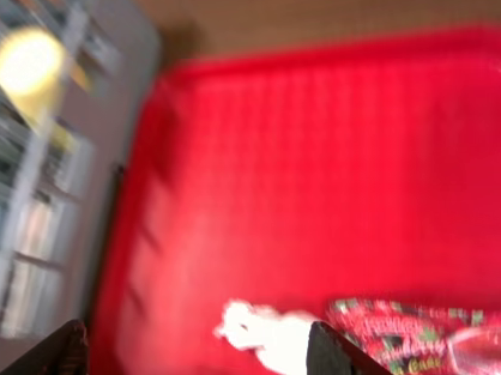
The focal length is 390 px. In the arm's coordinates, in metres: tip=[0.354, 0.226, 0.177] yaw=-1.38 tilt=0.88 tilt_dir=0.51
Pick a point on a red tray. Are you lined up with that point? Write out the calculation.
Red tray: pixel (350, 171)
Going straight down, the gripper lands at: (289, 350)
Error right in the image ≈ 0.049 m
Error up in the image ≈ 0.122 m
Image right, in the arm's axes = (cos(yaw), sin(yaw)) = (cos(-1.38), sin(-1.38)) = (0.190, -0.982)
Image up, in the arm's axes = (-sin(yaw), cos(yaw)) = (0.982, 0.190)
Move = error right * image right + error up * image up = 0.049 * (0.190, -0.982) + 0.122 * (0.982, 0.190) = (0.129, -0.025) m
Goal = tip + move = (0.354, 0.226) + (0.129, -0.025) = (0.483, 0.201) m
Distance to move = sqrt(0.129^2 + (-0.025)^2) = 0.131 m
Lined up (within 0.02 m)? 0.131 >= 0.02, so no
